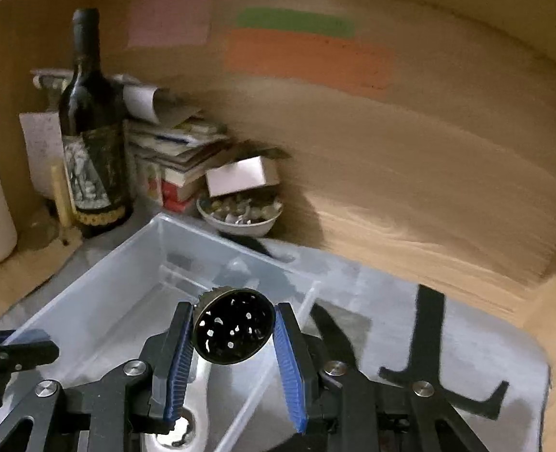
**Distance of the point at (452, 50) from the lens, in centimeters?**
25.1 cm

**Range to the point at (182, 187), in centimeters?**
34.4 cm

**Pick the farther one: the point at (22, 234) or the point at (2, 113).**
the point at (22, 234)

